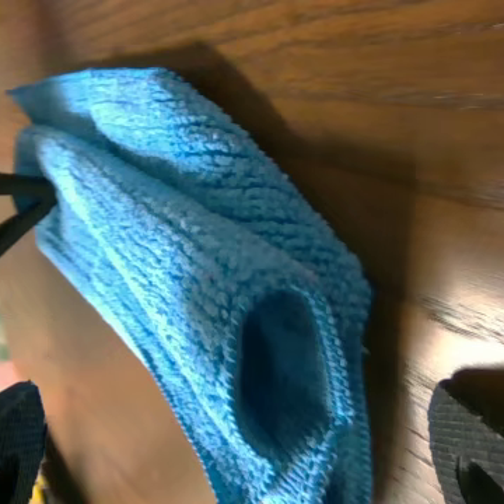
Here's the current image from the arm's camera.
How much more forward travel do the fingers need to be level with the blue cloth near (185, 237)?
1.1 inches
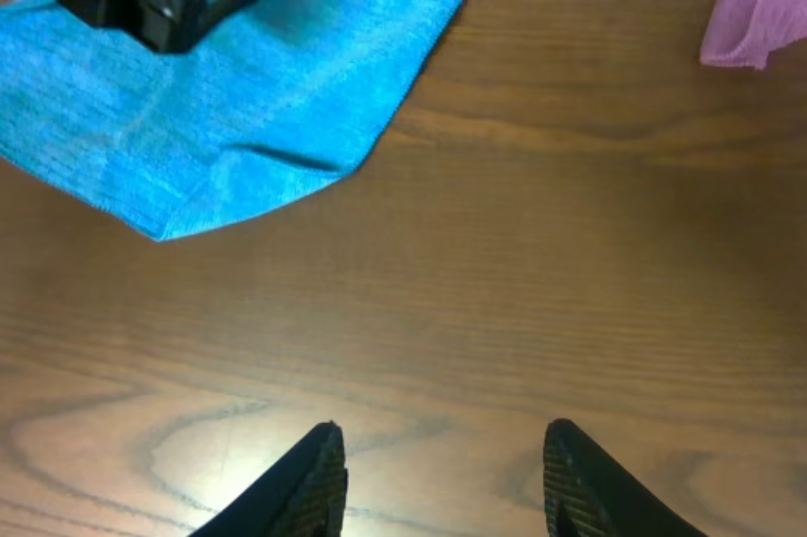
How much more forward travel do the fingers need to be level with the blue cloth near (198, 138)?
10.8 inches
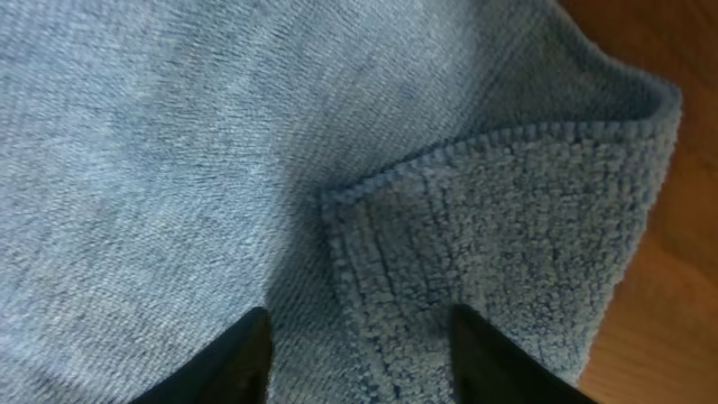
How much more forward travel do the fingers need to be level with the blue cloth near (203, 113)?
0.6 inches
